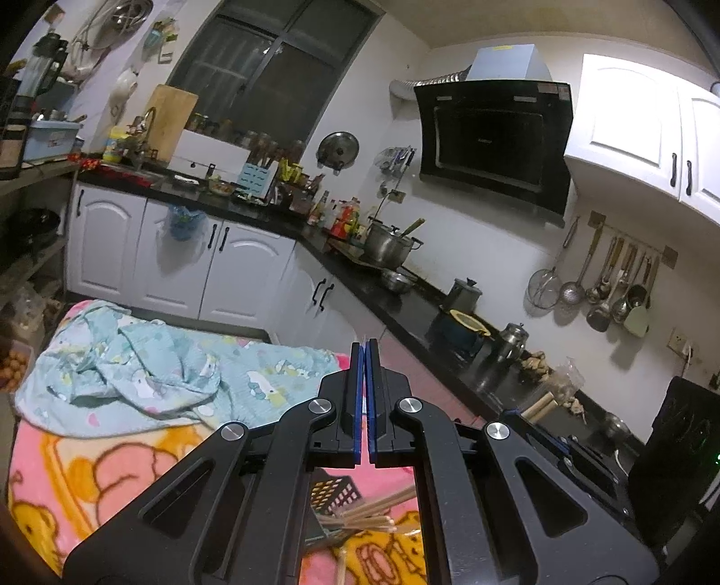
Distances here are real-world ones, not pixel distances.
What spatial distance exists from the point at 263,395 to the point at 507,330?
765mm

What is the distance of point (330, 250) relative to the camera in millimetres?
1293

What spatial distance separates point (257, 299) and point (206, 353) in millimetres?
1032

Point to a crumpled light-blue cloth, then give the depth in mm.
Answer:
(149, 374), 367 mm

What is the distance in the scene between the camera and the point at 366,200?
195.9 centimetres

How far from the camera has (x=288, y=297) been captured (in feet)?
4.645

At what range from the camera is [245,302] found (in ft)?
4.775

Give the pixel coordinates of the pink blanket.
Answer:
[90, 468]

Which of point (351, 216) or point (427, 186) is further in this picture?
point (351, 216)

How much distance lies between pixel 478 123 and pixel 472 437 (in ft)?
4.446

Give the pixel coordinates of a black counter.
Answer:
[419, 315]

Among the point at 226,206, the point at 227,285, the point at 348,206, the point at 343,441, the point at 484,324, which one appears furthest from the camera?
the point at 348,206

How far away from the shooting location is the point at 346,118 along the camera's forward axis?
69.52 inches

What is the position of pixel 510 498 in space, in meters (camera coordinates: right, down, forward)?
(0.034, 0.047, 0.041)

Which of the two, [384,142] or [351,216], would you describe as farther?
[384,142]

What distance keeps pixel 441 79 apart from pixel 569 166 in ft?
4.084

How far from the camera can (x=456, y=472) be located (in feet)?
0.167

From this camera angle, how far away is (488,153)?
1071 millimetres

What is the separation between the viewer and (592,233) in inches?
31.46

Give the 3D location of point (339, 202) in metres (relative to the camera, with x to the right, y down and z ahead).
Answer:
(-0.134, -0.558, 1.789)
